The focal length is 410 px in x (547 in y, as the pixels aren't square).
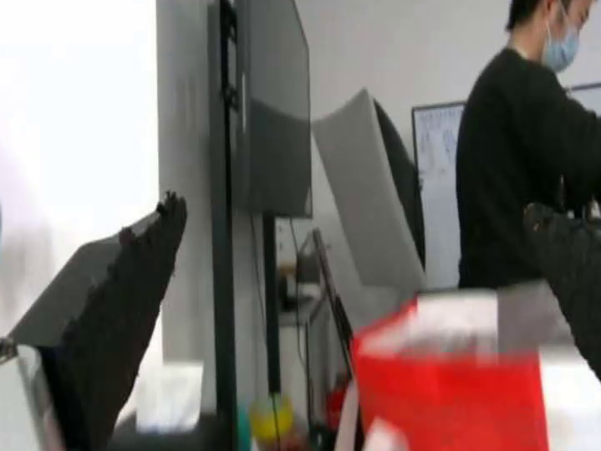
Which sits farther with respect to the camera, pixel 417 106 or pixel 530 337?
pixel 417 106

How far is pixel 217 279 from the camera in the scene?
983 millimetres

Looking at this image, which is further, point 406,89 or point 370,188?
point 406,89

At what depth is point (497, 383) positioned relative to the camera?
20.3 centimetres

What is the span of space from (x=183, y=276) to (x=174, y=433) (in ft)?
1.008

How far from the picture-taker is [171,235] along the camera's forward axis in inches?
4.33

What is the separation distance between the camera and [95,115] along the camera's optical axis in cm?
90.2

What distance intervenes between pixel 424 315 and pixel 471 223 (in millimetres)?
900

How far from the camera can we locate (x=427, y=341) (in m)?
0.410

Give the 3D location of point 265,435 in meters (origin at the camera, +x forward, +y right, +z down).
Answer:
(1.074, -0.090, 0.409)

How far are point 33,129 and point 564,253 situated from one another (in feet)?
3.530

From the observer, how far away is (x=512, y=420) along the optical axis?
19.8 cm

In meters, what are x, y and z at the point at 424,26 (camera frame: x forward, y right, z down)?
(2.901, 0.913, -1.102)

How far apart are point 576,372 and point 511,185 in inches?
42.08

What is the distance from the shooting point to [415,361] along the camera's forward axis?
247 mm

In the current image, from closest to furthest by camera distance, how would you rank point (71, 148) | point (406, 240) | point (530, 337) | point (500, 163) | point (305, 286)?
point (530, 337) → point (71, 148) → point (500, 163) → point (406, 240) → point (305, 286)

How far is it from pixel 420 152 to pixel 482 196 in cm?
158.3

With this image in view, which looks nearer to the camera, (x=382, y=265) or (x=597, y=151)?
(x=597, y=151)

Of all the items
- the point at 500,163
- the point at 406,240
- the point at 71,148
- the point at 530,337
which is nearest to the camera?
the point at 530,337

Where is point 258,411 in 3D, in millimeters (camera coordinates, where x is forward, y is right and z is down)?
(1115, -111, 375)

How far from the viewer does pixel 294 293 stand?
7.216 feet

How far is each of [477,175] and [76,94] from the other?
106.4cm

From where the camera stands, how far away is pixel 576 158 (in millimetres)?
1041
